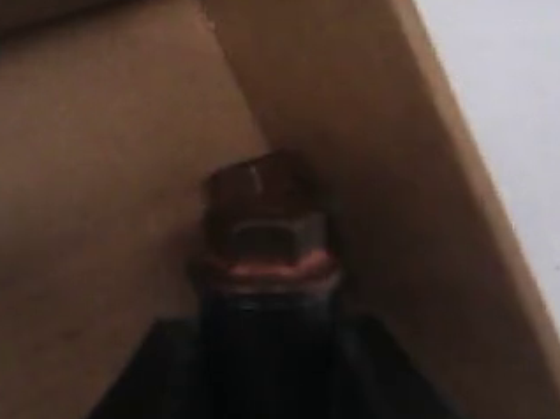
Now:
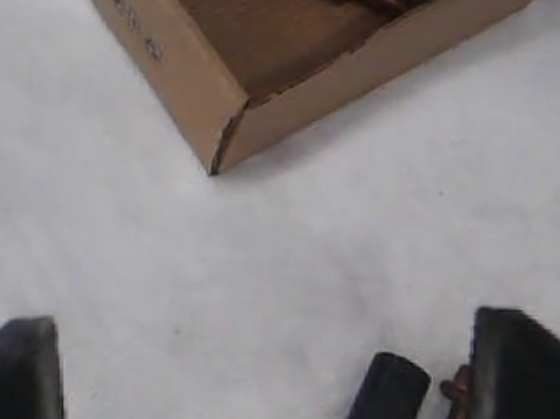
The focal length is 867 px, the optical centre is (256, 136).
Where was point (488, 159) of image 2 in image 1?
out of view
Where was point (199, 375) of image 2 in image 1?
out of view
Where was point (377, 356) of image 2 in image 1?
out of view
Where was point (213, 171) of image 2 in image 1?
out of view
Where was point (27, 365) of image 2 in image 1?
on the gripper
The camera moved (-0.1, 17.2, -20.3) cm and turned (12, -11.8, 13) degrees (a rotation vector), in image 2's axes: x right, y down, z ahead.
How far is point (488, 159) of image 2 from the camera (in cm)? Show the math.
Same point in image 1: out of view, so can't triangulate
Depth ≈ 32.3 cm
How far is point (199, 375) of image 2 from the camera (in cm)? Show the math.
Same point in image 1: out of view, so can't triangulate
Depth ≈ 26.1 cm
